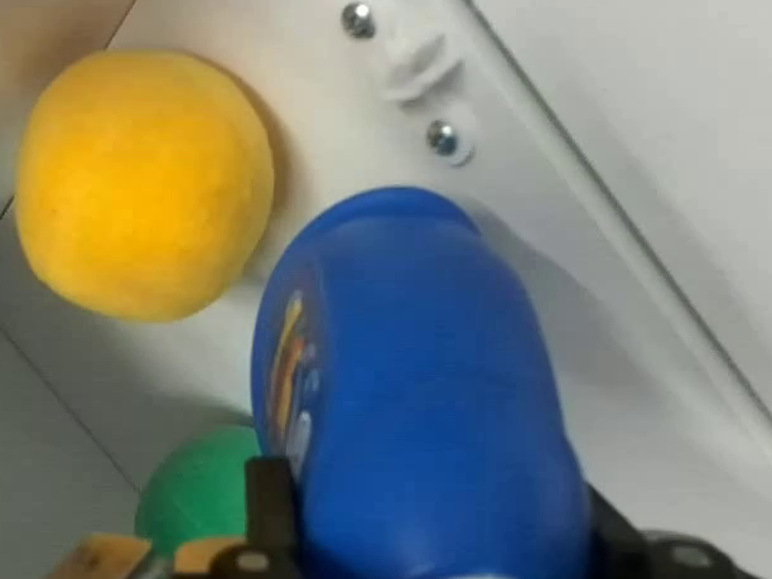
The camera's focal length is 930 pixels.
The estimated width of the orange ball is 2.6 inches.
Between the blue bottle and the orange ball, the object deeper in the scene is the orange ball.
